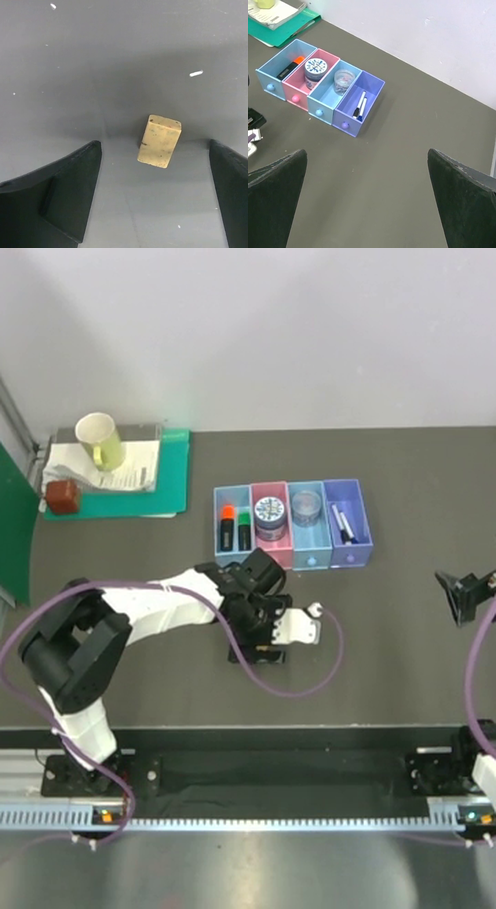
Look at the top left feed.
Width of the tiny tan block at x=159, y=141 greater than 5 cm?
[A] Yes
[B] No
[B] No
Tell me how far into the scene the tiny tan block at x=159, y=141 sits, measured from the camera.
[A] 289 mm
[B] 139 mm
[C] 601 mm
[B] 139 mm
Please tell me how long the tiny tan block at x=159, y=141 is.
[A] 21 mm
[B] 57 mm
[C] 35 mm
[C] 35 mm
